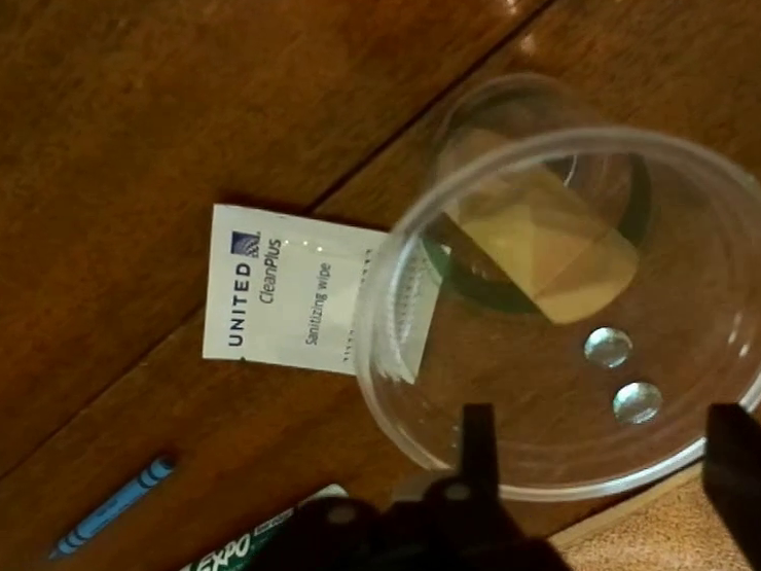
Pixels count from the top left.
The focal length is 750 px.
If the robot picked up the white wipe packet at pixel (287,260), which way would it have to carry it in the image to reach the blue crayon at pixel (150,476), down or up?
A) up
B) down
B)
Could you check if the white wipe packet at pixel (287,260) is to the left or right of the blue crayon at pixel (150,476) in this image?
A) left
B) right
B)
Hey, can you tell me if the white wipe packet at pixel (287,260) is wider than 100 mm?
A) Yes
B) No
B)
